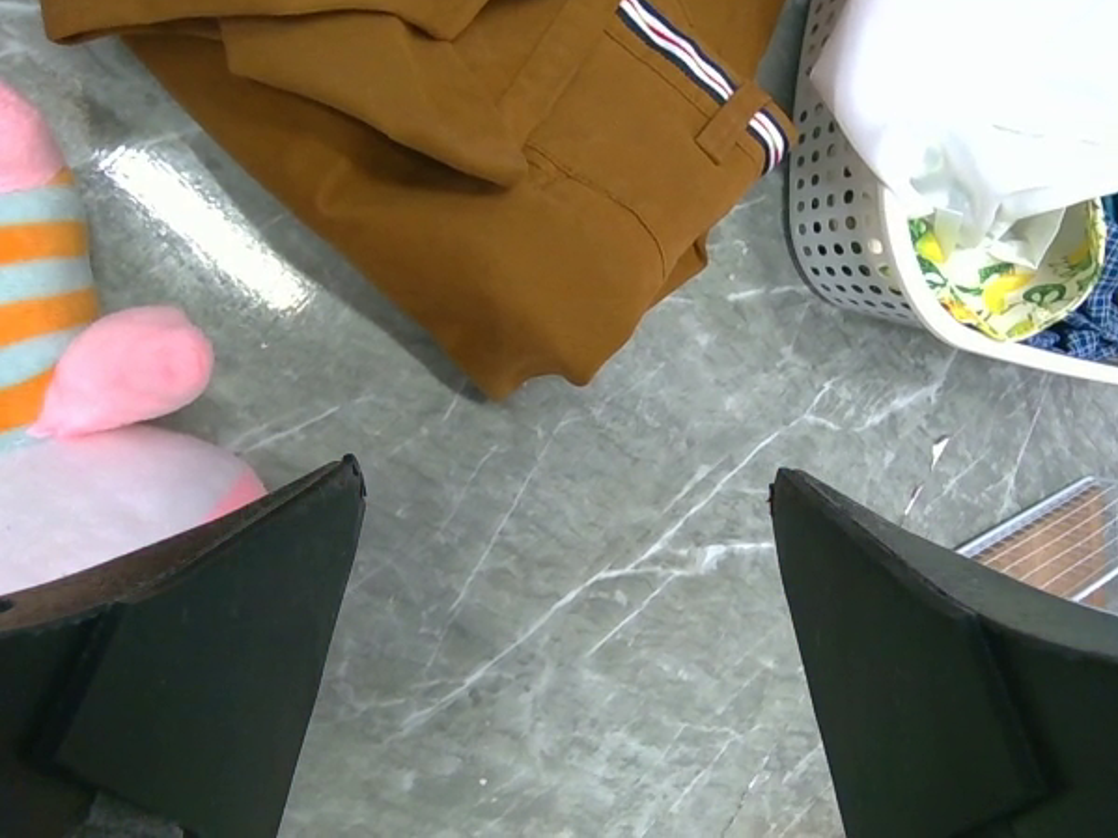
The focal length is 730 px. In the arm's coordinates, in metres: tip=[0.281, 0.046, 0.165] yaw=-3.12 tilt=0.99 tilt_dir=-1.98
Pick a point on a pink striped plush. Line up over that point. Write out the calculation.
Pink striped plush: at (75, 409)
Going straight down, the gripper lands at: (367, 430)
Gap right in the picture ≈ -0.089 m
Gap up in the picture ≈ 0.012 m
Picture right, in the arm's axes = (cos(yaw), sin(yaw)) = (cos(-3.12), sin(-3.12)) = (-1.000, -0.022)
Picture up, in the arm's axes = (-sin(yaw), cos(yaw)) = (0.022, -1.000)
Move = gap right × picture right + gap up × picture up = -0.089 × (-1.000, -0.022) + 0.012 × (0.022, -1.000) = (0.089, -0.010) m
Goal = tip + move = (0.281, 0.046) + (0.089, -0.010) = (0.370, 0.036) m
Distance to move = √(0.089² + (-0.010)²) = 0.090 m
Already lined up (within 0.02 m)? 0.090 ≥ 0.02, so no
